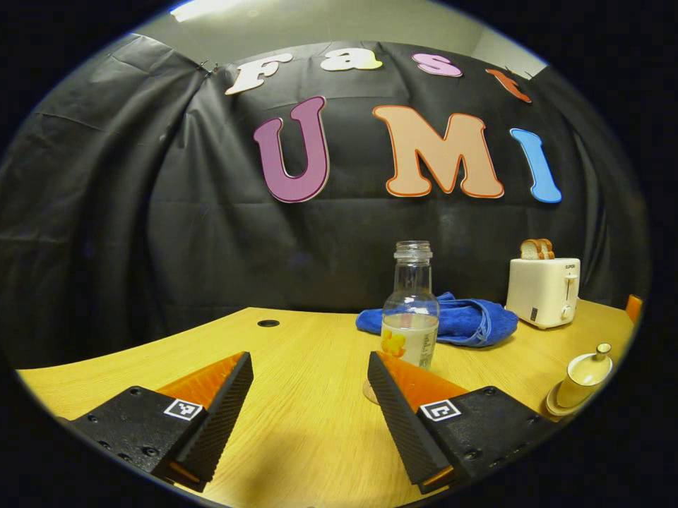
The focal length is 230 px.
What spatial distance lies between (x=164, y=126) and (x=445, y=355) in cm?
107.4

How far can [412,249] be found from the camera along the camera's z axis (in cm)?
21.3

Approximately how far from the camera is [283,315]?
546mm

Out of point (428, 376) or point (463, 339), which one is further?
point (463, 339)

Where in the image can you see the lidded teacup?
(583, 379)

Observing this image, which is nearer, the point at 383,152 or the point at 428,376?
the point at 428,376

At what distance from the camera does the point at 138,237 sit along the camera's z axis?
0.51 m

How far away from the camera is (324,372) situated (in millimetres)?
262

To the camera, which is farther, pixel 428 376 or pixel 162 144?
pixel 162 144

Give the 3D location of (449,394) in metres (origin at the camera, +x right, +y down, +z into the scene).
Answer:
(0.060, 0.080, 0.084)

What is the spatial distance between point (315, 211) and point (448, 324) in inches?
16.34

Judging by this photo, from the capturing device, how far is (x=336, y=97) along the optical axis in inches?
20.52

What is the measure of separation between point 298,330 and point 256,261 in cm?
25.9

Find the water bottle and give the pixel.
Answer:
(410, 310)

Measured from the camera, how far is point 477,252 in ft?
1.62

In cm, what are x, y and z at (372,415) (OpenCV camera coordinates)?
(4.0, 17.9, 16.7)

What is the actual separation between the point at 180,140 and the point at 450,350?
0.99 metres

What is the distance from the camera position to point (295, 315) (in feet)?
1.80

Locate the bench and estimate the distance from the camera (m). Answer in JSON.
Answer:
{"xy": [299, 367], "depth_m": 0.276}

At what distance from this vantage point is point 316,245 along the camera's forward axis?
0.56 metres
